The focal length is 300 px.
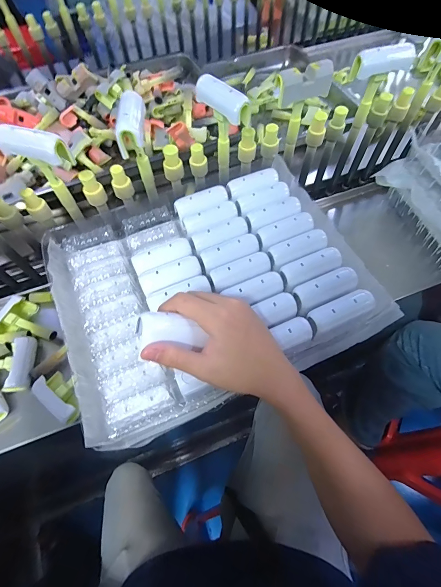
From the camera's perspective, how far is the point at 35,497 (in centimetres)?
94.1

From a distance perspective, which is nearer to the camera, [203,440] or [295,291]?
[295,291]

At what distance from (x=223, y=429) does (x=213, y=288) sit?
981 mm

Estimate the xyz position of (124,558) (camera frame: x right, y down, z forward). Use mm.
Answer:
(-163, 452, 518)

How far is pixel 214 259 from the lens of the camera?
377mm

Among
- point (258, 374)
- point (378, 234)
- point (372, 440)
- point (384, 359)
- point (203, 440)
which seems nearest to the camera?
point (258, 374)

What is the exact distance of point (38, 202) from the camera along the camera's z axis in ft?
1.297

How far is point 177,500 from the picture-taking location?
1.074m

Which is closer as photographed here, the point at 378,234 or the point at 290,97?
the point at 290,97

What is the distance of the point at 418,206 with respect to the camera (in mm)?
543

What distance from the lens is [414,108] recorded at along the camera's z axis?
19.71 inches

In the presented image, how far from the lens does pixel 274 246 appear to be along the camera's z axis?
0.387 metres

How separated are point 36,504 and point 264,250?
1.104 meters

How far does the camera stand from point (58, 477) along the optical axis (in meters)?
0.970

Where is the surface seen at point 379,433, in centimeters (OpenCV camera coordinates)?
(49.7, 43.8, 94.9)

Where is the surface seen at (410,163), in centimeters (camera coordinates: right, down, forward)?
(34.2, -23.4, 54.7)

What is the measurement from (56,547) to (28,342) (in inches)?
36.71

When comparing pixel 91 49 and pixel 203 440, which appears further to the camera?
pixel 203 440

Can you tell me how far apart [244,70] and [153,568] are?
1133mm

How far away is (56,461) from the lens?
0.950m

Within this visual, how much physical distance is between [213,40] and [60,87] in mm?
478

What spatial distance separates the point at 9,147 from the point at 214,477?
3.814 feet

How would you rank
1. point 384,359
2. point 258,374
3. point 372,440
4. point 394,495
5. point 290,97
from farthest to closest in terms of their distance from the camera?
point 372,440, point 384,359, point 290,97, point 394,495, point 258,374
